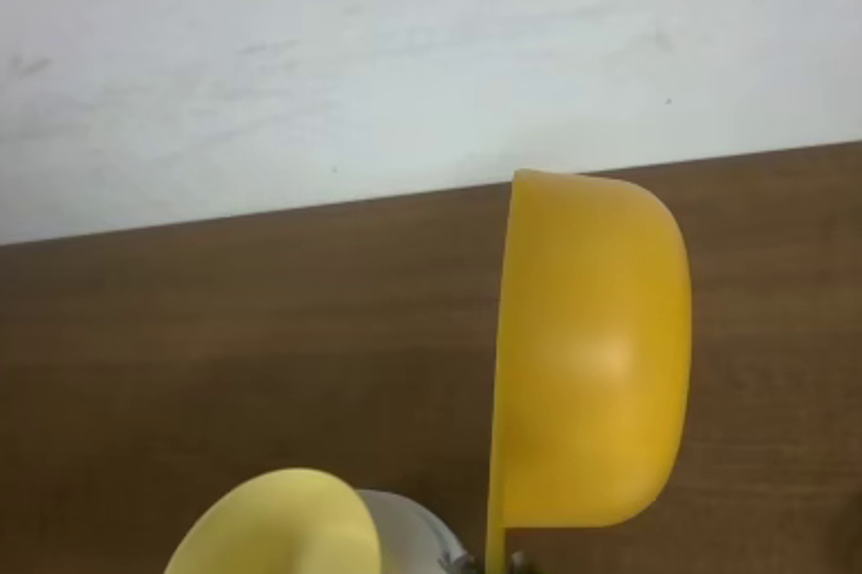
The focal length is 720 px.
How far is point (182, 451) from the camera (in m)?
0.504
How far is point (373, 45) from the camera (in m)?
0.471
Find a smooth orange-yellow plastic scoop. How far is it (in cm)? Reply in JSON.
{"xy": [594, 291], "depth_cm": 10.0}
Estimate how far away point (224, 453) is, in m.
0.490
